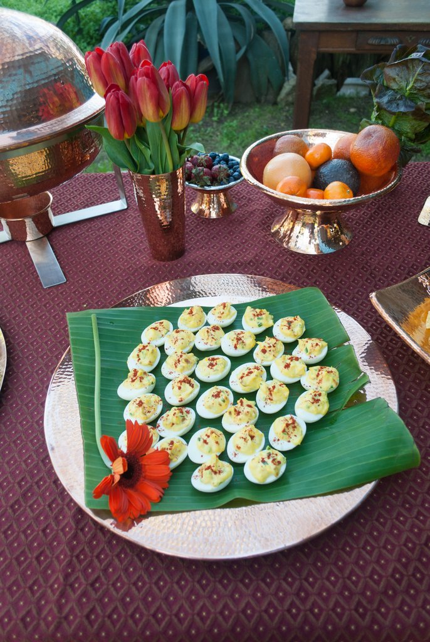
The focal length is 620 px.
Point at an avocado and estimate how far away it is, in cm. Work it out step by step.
Location: (338, 175)
Edges: (315, 172), (359, 177)
Apparent span = √((359 - 315)² + (177 - 172)²) = 44 px
Actual span ≈ 8.4 cm
Distance from the camera = focal length · actual span / apparent span = 620 · 8.4 / 44 = 118.4 cm
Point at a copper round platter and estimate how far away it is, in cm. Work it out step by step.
Location: (224, 520)
Edges: (47, 431), (375, 482)
Apparent span = √((375 - 47)² + (482 - 431)²) = 332 px
Actual span ≈ 43.5 cm
Distance from the camera = focal length · actual span / apparent span = 620 · 43.5 / 332 = 81.2 cm
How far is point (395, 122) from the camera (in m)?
1.190
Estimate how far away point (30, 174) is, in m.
1.044
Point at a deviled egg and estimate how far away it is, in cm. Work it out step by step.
Location: (265, 466)
Edges: (244, 475), (284, 457)
Apparent span = √((284 - 244)² + (475 - 457)²) = 44 px
Actual span ≈ 5.9 cm
Distance from the camera = focal length · actual span / apparent span = 620 · 5.9 / 44 = 83.1 cm
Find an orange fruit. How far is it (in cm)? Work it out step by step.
Location: (375, 150)
Edges: (361, 172), (388, 128)
Apparent span = √((388 - 361)² + (172 - 128)²) = 52 px
Actual span ≈ 9.5 cm
Distance from the camera = focal length · actual span / apparent span = 620 · 9.5 / 52 = 113.3 cm
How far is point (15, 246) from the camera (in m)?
1.298
